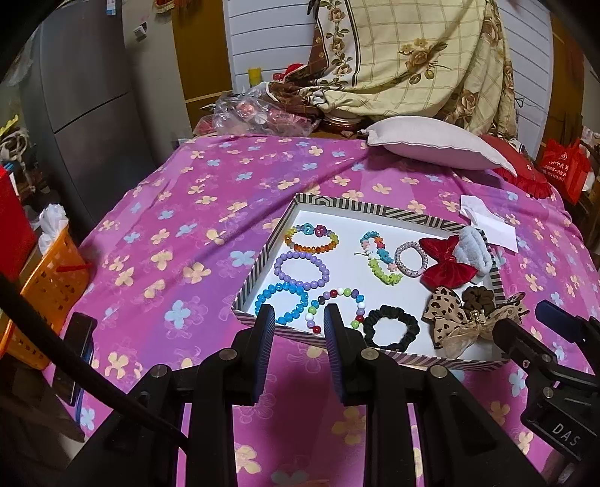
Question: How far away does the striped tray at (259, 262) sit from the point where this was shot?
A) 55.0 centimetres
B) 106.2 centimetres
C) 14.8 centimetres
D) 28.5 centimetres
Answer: D

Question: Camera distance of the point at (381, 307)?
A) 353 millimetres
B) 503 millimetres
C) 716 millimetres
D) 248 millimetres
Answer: D

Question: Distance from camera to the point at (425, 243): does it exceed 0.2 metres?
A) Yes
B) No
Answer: A

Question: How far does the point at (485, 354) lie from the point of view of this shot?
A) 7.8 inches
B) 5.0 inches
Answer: A

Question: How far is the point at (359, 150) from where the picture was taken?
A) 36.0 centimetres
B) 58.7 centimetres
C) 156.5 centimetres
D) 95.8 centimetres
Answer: B

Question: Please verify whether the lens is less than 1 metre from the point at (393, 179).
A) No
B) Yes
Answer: B

